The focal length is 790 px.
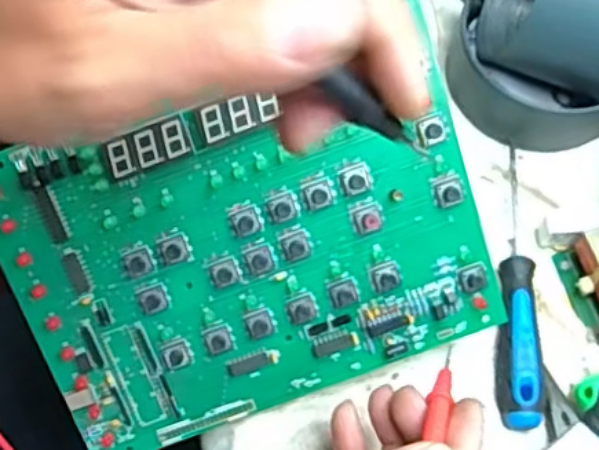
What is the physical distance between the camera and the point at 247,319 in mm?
378

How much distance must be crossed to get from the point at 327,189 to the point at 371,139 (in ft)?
0.098

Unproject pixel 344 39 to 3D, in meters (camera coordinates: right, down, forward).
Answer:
(0.010, -0.041, 0.189)

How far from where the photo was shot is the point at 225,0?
194 mm

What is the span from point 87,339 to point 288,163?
0.127 meters

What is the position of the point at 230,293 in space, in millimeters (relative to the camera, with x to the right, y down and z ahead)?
(-33, 33, 376)

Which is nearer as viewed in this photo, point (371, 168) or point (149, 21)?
point (149, 21)

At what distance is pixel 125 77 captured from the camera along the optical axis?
19.3 cm

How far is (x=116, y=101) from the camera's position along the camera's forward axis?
0.197 m

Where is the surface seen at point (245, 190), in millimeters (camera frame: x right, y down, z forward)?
(-25, -15, 371)

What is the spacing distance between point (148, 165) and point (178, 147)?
1.6 centimetres

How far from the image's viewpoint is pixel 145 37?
0.193m

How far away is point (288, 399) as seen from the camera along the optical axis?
388mm

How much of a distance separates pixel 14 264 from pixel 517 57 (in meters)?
0.280

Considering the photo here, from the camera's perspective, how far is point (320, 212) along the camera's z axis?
0.374 metres

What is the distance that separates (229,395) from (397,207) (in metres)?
0.122

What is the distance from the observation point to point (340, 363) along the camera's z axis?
388 millimetres

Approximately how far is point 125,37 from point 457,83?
320mm

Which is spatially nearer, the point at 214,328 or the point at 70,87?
the point at 70,87

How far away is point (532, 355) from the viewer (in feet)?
1.323
